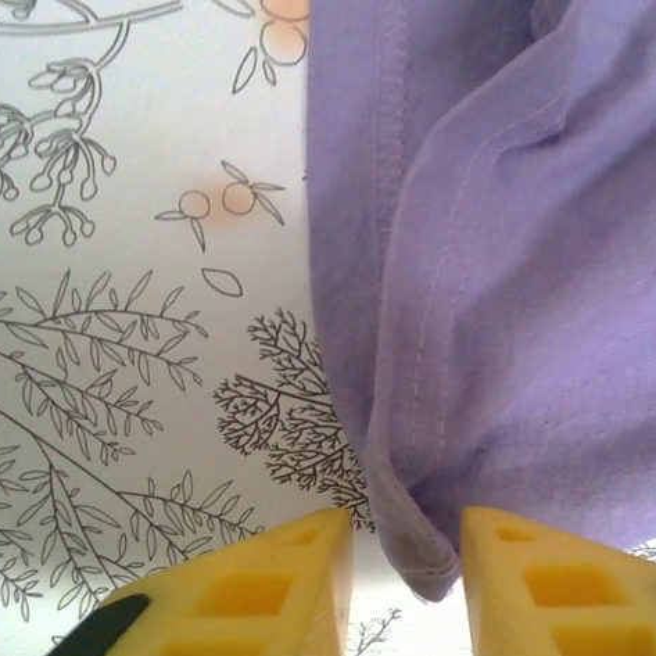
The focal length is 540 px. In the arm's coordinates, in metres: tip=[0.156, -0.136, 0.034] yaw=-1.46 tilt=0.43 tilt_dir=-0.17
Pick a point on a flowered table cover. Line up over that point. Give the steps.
Flowered table cover: pixel (140, 412)
Where the gripper would land: (400, 509)
Error right in the picture ≈ -0.052 m
Error up in the picture ≈ 0.018 m
Picture right, in the arm's axes = (cos(yaw), sin(yaw)) = (cos(-1.46), sin(-1.46)) = (0.111, -0.994)
Picture up, in the arm's axes = (-sin(yaw), cos(yaw)) = (0.994, 0.111)
Move = error right · picture right + error up · picture up = -0.052 · (0.111, -0.994) + 0.018 · (0.994, 0.111) = (0.012, 0.054) m
Target = tip + move = (0.156, -0.136) + (0.012, 0.054) = (0.168, -0.082) m
Distance to move = √(0.012² + 0.054²) = 0.055 m
Lined up before the move (within 0.02 m)? 0.055 ≥ 0.02, so no
